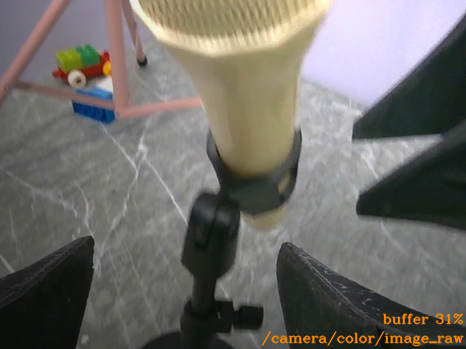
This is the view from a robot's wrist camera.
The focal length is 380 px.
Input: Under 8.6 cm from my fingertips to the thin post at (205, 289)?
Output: Yep.
